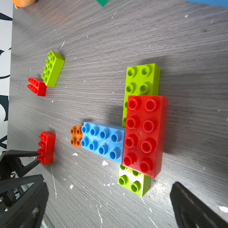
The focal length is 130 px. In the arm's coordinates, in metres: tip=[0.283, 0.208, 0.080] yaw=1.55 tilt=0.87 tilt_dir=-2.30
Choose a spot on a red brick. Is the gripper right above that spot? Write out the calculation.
Red brick: at (145, 134)
Spot straight below the gripper: (142, 171)
Offset right in the image: about 0.011 m
Offset up in the image: about 0.036 m
Image right, in the arm's axes = (cos(yaw), sin(yaw)) = (cos(1.55), sin(1.55)) = (0.021, 1.000)
Image up, in the arm's axes = (-sin(yaw), cos(yaw)) = (-1.000, 0.021)
Move = offset right * image right + offset up * image up = 0.011 * (0.021, 1.000) + 0.036 * (-1.000, 0.021) = (-0.036, 0.012) m
New position = tip + move = (0.283, 0.208) + (-0.036, 0.012) = (0.247, 0.220) m
Distance to move = sqrt((-0.036)^2 + 0.012^2) = 0.038 m
Lined up (within 0.02 m)? 0.038 >= 0.02, so no
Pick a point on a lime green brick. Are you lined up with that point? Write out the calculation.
Lime green brick: at (143, 79)
Spot straight below the gripper: (142, 171)
Offset right in the image: about 0.002 m
Offset up in the image: about 0.087 m
Image right, in the arm's axes = (cos(yaw), sin(yaw)) = (cos(1.55), sin(1.55)) = (0.021, 1.000)
Image up, in the arm's axes = (-sin(yaw), cos(yaw)) = (-1.000, 0.021)
Move = offset right * image right + offset up * image up = 0.002 * (0.021, 1.000) + 0.087 * (-1.000, 0.021) = (-0.087, 0.004) m
New position = tip + move = (0.283, 0.208) + (-0.087, 0.004) = (0.196, 0.212) m
Distance to move = sqrt((-0.087)^2 + 0.004^2) = 0.087 m
Lined up (within 0.02 m)? 0.087 >= 0.02, so no
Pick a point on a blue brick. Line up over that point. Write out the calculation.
Blue brick: at (103, 143)
Spot straight below the gripper: (142, 171)
Offset right in the image: about -0.039 m
Offset up in the image: about 0.023 m
Image right, in the arm's axes = (cos(yaw), sin(yaw)) = (cos(1.55), sin(1.55)) = (0.021, 1.000)
Image up, in the arm's axes = (-sin(yaw), cos(yaw)) = (-1.000, 0.021)
Move = offset right * image right + offset up * image up = -0.039 * (0.021, 1.000) + 0.023 * (-1.000, 0.021) = (-0.024, -0.039) m
New position = tip + move = (0.283, 0.208) + (-0.024, -0.039) = (0.259, 0.169) m
Distance to move = sqrt((-0.024)^2 + (-0.039)^2) = 0.046 m
Lined up to begin with (within 0.02 m)? 0.046 >= 0.02, so no
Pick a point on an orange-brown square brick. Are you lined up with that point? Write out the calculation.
Orange-brown square brick: at (76, 139)
Spot straight below the gripper: (142, 171)
Offset right in the image: about -0.116 m
Offset up in the image: about 0.021 m
Image right, in the arm's axes = (cos(yaw), sin(yaw)) = (cos(1.55), sin(1.55)) = (0.021, 1.000)
Image up, in the arm's axes = (-sin(yaw), cos(yaw)) = (-1.000, 0.021)
Move = offset right * image right + offset up * image up = -0.116 * (0.021, 1.000) + 0.021 * (-1.000, 0.021) = (-0.023, -0.116) m
New position = tip + move = (0.283, 0.208) + (-0.023, -0.116) = (0.260, 0.092) m
Distance to move = sqrt((-0.023)^2 + (-0.116)^2) = 0.118 m
Lined up (within 0.02 m)? 0.118 >= 0.02, so no
